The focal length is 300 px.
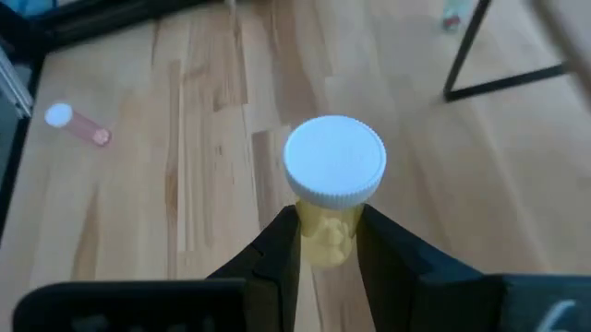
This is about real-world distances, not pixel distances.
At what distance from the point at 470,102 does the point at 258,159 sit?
0.705 ft

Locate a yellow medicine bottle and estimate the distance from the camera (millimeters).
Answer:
(333, 188), 72 millimeters

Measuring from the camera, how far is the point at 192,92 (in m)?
0.363

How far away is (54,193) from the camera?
1.160 feet

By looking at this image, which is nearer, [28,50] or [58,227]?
[58,227]

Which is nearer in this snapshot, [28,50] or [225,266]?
[225,266]

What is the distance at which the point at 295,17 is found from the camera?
1.217ft

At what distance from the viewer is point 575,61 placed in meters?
0.273

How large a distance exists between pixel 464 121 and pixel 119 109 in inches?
15.74

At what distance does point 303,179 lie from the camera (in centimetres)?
7.4

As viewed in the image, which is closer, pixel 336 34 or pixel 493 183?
pixel 493 183

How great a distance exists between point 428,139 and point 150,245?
29.4 centimetres

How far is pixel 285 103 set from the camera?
0.329m

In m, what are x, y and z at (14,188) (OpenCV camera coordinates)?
(-0.359, 0.028, 0.368)

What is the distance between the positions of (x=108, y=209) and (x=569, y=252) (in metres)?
0.431

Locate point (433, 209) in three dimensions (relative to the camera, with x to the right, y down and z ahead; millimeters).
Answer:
(113, 38, 256)

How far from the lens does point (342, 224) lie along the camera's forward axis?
0.303 ft

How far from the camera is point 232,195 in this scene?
303 millimetres
